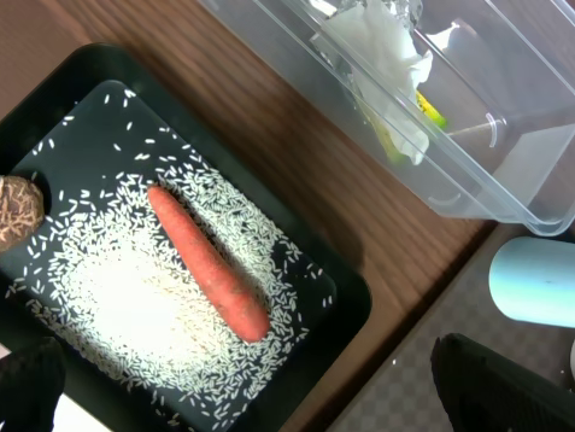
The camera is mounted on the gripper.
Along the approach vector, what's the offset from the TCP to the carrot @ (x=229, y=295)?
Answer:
about 0.154m
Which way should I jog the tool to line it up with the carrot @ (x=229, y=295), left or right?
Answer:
left
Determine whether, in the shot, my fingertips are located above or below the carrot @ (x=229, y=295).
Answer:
below
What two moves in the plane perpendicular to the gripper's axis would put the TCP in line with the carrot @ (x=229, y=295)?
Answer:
0.013m left, 0.098m down
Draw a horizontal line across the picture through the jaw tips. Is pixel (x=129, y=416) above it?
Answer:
no
